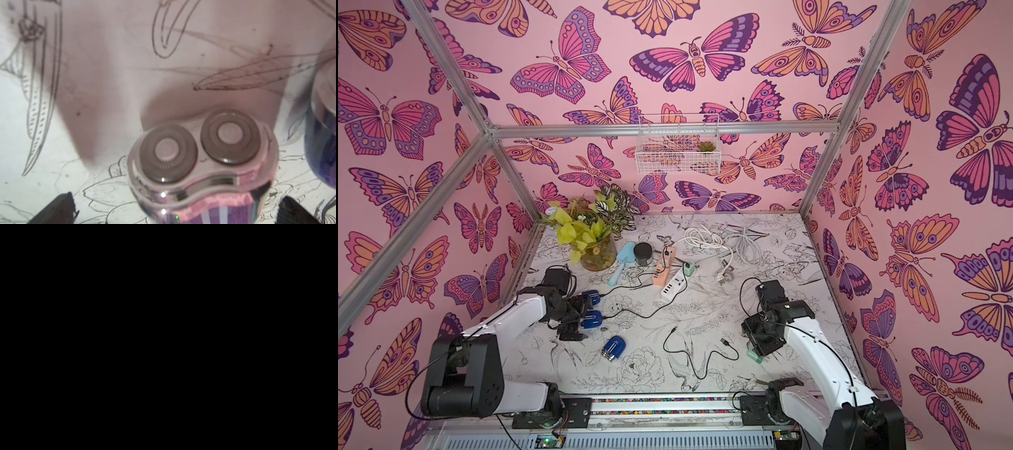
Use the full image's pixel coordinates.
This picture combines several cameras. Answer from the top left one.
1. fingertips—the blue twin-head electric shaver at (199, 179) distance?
3 cm
